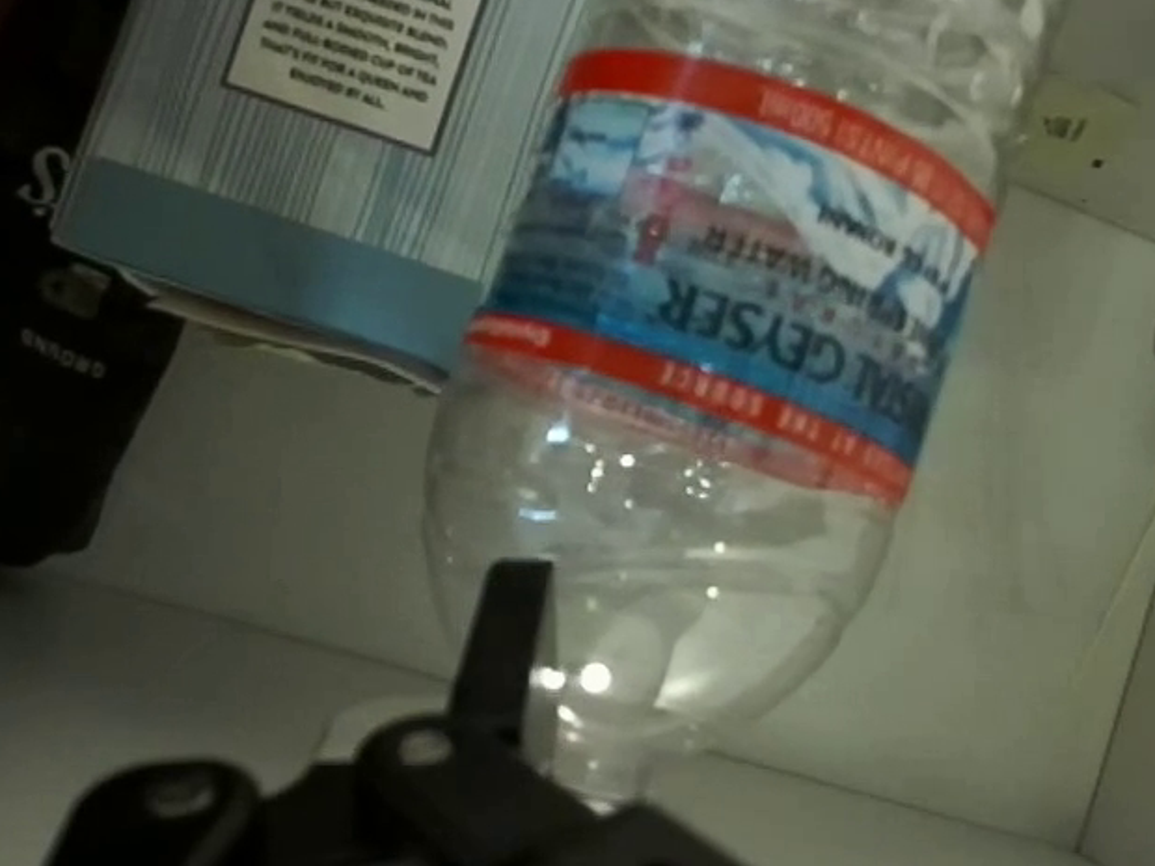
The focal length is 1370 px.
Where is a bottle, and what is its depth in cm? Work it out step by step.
Location: (710, 336)
Edges: (533, 166), (961, 308)
Apparent size = sqrt((961 - 533)^2 + (308 - 166)^2) = 451 px
True size: about 5.7 cm
Distance from the camera = focal length * true size / apparent size = 1370 * 5.7 / 451 = 17.3 cm
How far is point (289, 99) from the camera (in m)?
0.244
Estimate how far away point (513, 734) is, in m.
0.125
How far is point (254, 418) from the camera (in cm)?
38.7
